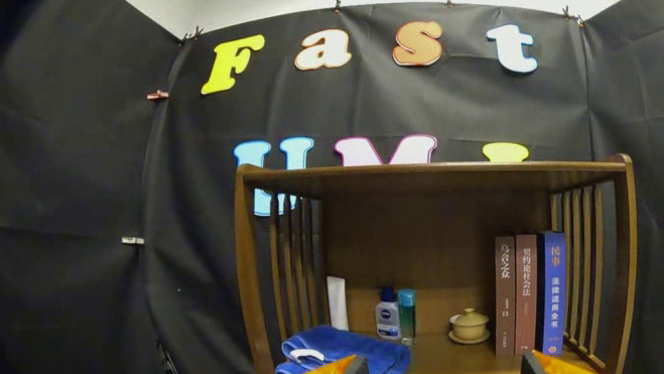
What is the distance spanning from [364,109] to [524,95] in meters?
0.621

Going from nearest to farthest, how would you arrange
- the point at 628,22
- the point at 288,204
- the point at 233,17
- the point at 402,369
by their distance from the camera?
the point at 402,369 → the point at 288,204 → the point at 628,22 → the point at 233,17

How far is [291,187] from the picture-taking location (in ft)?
1.818

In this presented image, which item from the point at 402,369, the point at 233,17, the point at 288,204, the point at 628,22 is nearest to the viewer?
the point at 402,369

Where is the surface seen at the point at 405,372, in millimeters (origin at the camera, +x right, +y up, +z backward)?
(101, -361, -472)

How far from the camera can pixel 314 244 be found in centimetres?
75.4

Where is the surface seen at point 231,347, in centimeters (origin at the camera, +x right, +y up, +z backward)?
(-46.8, -69.6, -115.7)

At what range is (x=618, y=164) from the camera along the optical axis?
31.8 cm

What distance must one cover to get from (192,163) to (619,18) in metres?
1.956

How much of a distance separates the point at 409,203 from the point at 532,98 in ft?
2.636

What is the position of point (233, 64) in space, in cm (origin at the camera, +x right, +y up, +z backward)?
(-51.2, 64.9, -141.7)

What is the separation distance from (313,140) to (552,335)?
1029 mm

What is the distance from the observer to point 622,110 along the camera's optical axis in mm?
826

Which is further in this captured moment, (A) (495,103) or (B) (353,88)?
(B) (353,88)

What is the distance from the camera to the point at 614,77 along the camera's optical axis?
0.884 m

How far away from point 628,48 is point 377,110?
42.22 inches

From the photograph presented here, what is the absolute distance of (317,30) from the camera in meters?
1.381

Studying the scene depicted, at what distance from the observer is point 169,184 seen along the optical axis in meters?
1.319

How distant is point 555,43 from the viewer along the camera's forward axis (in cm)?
111.8

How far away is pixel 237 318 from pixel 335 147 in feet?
2.693

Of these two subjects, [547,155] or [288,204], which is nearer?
[288,204]

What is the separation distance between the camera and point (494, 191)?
0.609m
